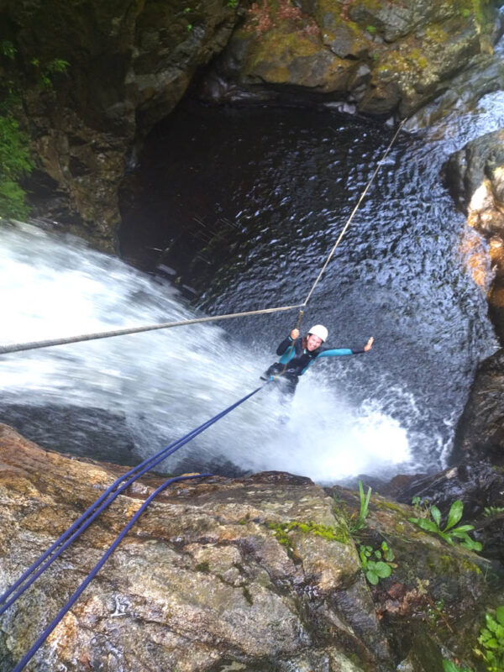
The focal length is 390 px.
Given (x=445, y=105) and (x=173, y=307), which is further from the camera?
(x=445, y=105)

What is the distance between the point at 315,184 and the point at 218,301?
142 inches

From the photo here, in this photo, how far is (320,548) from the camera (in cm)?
259

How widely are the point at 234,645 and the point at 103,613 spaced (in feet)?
2.35

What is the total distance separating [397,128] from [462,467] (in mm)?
8346

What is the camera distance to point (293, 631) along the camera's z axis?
87.7 inches

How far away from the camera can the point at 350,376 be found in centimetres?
724

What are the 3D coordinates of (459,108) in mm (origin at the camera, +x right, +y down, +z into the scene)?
(5198, -5704, 9883)

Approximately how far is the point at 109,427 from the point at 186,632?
3.01m

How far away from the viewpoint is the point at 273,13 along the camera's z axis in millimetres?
9352

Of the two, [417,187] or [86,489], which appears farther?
[417,187]

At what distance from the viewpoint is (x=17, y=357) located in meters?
4.34

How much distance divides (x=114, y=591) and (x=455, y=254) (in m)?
8.21

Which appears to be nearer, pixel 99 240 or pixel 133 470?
pixel 133 470

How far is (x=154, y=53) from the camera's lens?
724 cm

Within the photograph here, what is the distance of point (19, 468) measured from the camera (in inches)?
104

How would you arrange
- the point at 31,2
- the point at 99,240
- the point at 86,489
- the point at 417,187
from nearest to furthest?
the point at 86,489
the point at 31,2
the point at 99,240
the point at 417,187

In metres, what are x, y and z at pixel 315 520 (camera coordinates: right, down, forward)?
(0.44, 1.29, 2.75)

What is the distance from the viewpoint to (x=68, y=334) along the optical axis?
5.23 m

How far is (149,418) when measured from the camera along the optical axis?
5.07 m

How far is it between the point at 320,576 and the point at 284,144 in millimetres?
8866

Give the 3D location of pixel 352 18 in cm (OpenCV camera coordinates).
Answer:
(245, -773, 959)

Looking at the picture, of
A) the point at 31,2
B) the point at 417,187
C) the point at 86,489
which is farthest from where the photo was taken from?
the point at 417,187
